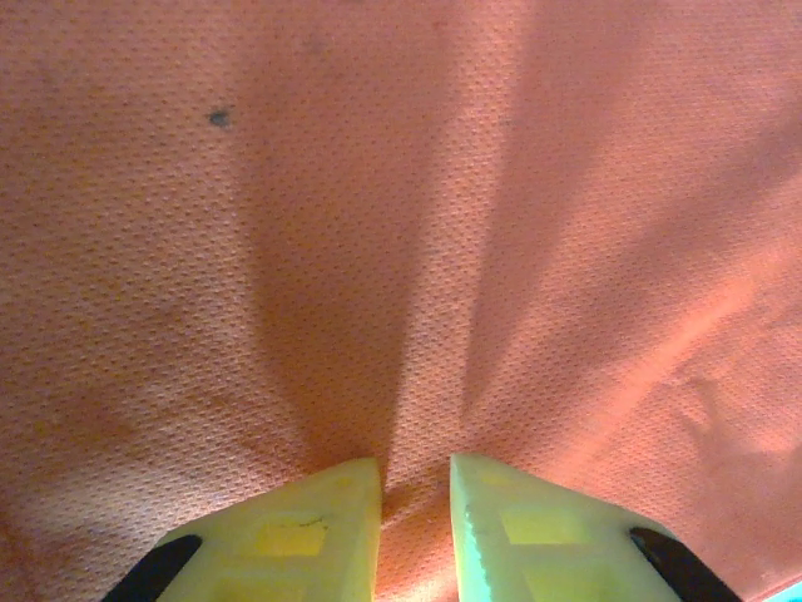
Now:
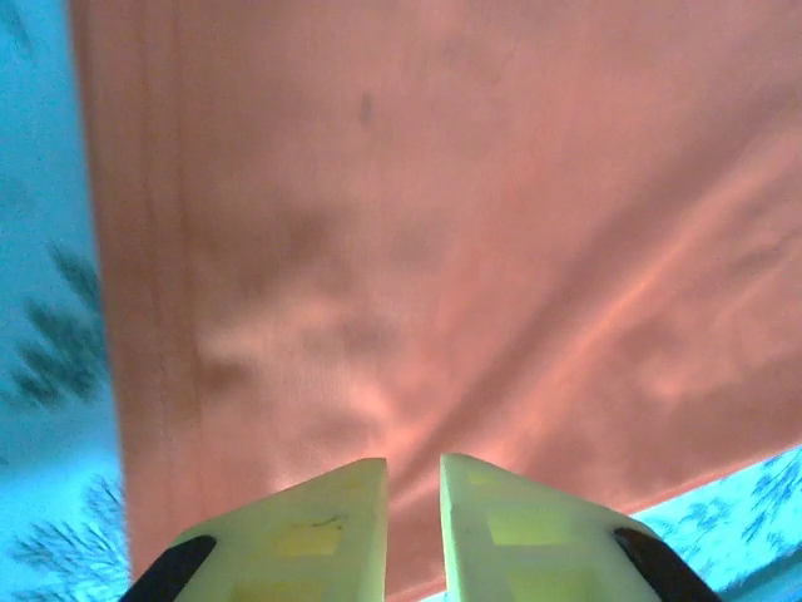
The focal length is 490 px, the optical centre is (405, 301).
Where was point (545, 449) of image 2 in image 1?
hidden
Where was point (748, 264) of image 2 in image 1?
out of view
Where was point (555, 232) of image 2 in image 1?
[636, 281]
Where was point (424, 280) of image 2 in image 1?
[453, 382]
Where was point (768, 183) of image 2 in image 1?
out of view
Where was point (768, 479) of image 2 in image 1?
out of view
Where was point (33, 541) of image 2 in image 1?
out of view
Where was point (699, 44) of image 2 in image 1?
out of view
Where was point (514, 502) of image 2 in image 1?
on the gripper
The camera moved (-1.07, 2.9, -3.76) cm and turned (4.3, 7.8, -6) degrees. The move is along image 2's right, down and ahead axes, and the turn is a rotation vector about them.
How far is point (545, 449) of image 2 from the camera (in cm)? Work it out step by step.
Match in image 1: hidden, so can't triangulate
Depth by eye ~ 16.4 cm
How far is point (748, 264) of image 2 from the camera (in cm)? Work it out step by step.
Match in image 1: out of view, so can't triangulate
Depth by eye ~ 18.8 cm
